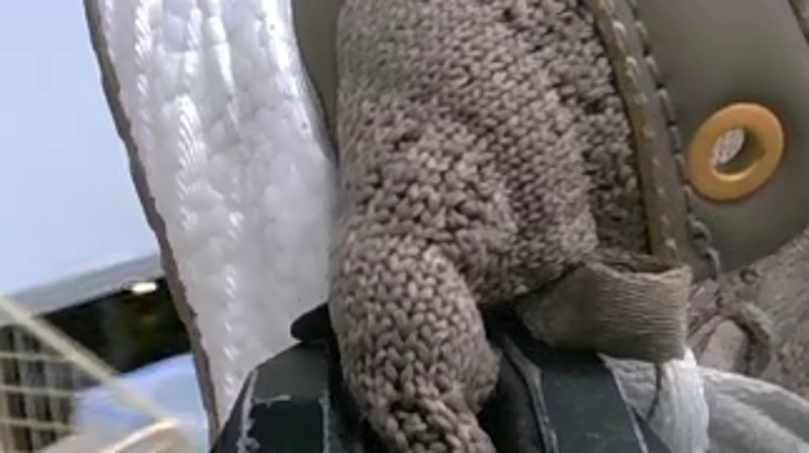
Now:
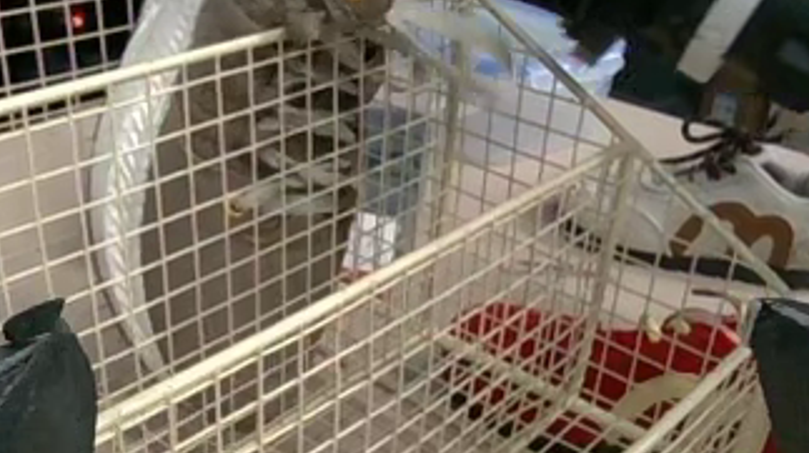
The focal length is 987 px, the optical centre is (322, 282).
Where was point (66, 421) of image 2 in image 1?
on the gripper
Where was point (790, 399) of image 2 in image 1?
on the gripper
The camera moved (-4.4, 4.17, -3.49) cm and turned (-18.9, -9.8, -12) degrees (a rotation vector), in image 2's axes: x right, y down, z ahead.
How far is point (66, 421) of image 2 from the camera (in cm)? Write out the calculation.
Match in image 1: it moves with the camera, so can't triangulate
Depth by eye ≈ 9.0 cm
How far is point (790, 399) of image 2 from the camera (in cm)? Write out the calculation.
Match in image 1: it moves with the camera, so can't triangulate
Depth by eye ≈ 9.4 cm
